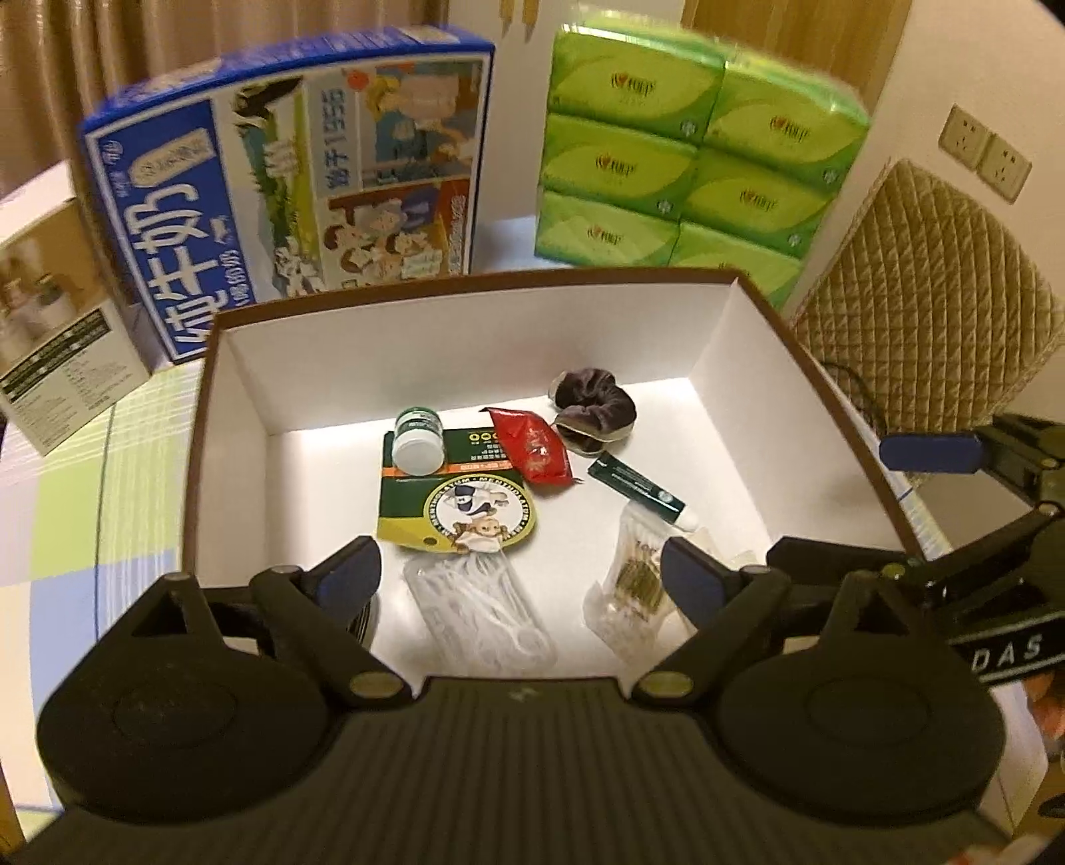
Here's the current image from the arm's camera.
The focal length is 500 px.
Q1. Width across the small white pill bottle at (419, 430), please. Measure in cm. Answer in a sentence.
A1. For the small white pill bottle at (419, 430), the width is 3.0cm.

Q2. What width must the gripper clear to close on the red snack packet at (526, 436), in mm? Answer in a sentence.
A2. A gripper closing on the red snack packet at (526, 436) needs an opening of about 34mm.

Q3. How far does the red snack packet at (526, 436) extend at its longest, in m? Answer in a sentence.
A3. The physical length of the red snack packet at (526, 436) comes to roughly 0.055m.

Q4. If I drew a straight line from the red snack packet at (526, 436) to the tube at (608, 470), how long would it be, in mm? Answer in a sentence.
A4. The distance from the red snack packet at (526, 436) to the tube at (608, 470) is 65mm.

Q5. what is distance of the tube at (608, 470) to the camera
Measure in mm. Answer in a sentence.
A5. The tube at (608, 470) has a depth from the camera of 334mm.

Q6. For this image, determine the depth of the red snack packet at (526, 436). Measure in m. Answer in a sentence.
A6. From where the picture was taken, the red snack packet at (526, 436) is about 0.310m away.

